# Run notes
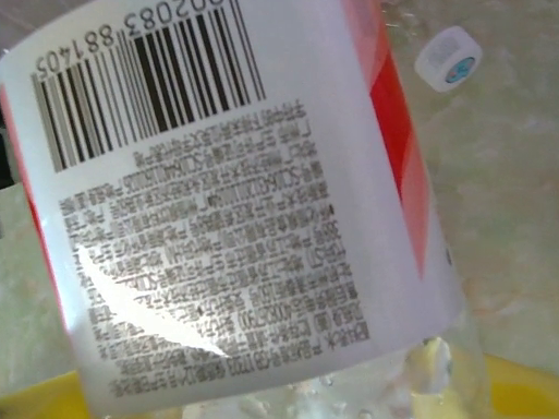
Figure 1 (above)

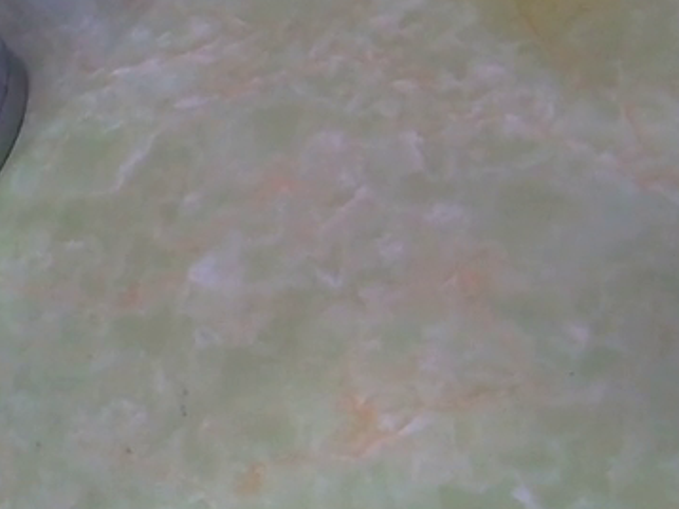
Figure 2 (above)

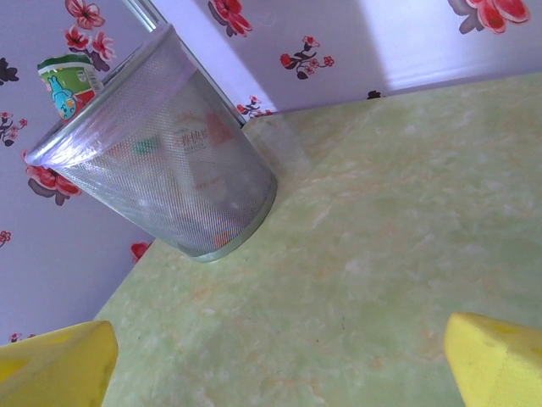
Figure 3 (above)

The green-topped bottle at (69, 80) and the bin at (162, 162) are 0.154 meters apart.
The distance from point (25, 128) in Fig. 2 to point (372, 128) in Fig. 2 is 0.247 meters.
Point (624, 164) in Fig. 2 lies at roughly 0.300 meters from the camera.
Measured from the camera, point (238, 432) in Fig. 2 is 0.310 meters away.
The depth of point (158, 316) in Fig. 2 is 0.357 meters.
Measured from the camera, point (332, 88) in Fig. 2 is 0.385 meters away.
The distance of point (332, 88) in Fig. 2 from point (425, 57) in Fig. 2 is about 0.051 meters.
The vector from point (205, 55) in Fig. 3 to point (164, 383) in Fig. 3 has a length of 0.657 meters.
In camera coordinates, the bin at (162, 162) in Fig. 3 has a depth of 0.406 meters.
